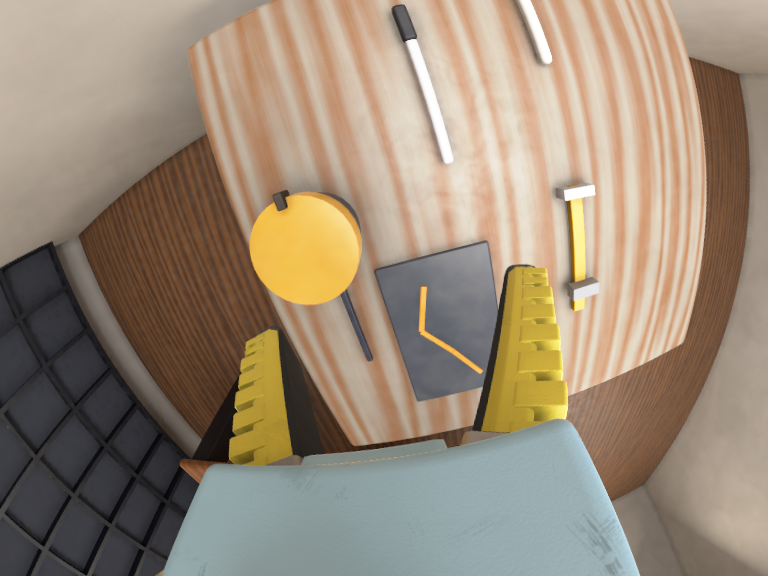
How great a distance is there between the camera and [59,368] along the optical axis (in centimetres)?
82.6

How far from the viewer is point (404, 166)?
34.6 centimetres

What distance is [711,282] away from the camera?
1149 mm

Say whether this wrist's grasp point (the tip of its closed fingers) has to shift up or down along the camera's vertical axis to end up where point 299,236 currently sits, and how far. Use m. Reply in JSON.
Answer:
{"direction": "up", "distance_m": 0.068}

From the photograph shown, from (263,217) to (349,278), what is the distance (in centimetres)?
11.0

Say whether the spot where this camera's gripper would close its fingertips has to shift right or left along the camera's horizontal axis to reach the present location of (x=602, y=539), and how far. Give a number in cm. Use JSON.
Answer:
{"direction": "right", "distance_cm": 2.3}

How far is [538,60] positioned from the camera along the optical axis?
272 millimetres

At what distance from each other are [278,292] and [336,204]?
0.116 metres

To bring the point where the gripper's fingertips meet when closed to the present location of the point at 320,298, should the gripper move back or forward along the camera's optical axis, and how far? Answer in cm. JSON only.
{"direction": "forward", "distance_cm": 17.8}

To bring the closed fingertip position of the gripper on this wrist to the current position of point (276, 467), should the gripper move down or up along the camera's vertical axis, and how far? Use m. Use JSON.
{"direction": "down", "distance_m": 0.020}

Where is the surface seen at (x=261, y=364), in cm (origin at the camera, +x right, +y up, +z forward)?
(-4.9, -3.1, 10.9)

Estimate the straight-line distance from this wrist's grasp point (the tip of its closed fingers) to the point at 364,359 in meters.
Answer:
0.346

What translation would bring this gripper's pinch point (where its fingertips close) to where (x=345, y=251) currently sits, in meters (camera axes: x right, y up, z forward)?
(-0.043, 0.053, 0.153)

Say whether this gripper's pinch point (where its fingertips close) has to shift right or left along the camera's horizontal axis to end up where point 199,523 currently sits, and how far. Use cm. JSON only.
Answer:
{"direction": "left", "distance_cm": 4.1}

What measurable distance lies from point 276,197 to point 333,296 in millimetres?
120

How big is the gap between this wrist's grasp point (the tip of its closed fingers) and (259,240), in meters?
0.212

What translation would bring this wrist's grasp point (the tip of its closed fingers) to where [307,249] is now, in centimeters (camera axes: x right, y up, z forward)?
(-8.2, 5.6, 15.3)

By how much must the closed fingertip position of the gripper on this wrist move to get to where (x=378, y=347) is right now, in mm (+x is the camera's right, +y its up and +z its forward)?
(-14, -76, 319)

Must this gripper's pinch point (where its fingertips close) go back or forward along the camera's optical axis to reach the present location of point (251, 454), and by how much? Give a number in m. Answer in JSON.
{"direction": "back", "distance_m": 0.071}

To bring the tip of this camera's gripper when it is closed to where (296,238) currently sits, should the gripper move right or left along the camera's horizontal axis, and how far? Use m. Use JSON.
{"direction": "left", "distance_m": 0.093}
